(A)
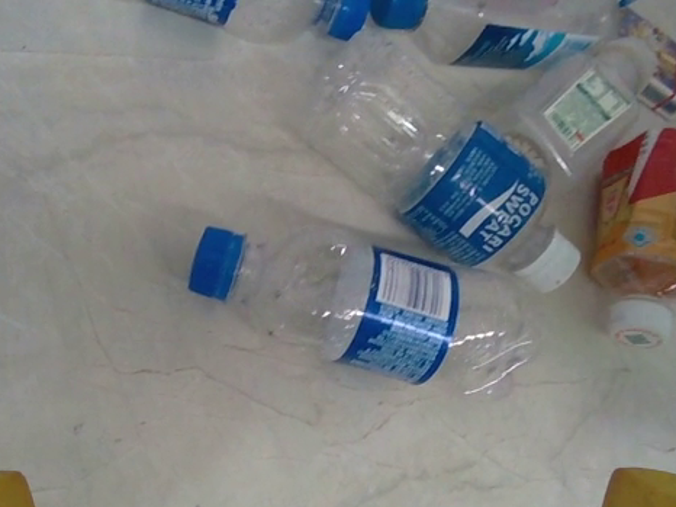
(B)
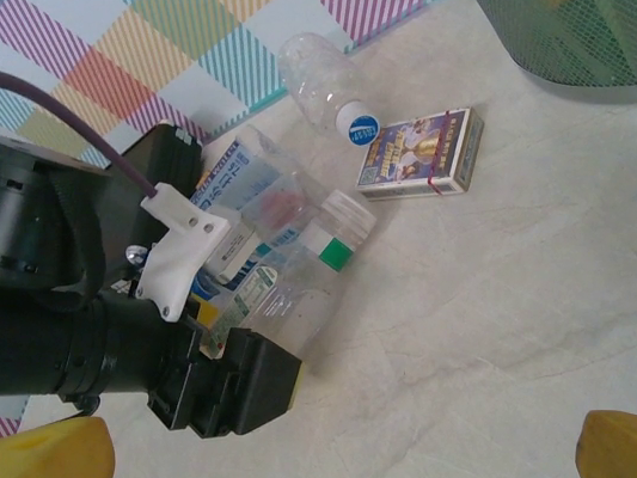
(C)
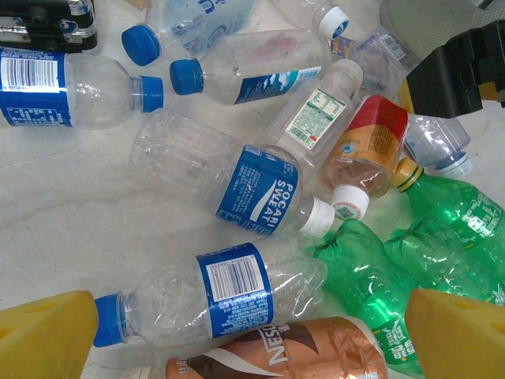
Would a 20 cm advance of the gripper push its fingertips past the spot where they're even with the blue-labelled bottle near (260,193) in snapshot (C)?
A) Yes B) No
A
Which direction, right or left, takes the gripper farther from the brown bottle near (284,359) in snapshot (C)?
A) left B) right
A
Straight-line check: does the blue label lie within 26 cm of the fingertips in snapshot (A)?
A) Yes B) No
A
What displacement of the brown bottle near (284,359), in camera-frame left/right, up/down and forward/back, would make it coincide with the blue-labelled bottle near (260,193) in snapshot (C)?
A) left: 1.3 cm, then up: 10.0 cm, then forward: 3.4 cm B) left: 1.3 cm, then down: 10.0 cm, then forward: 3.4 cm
A
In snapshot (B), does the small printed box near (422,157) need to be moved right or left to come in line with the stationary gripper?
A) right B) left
B
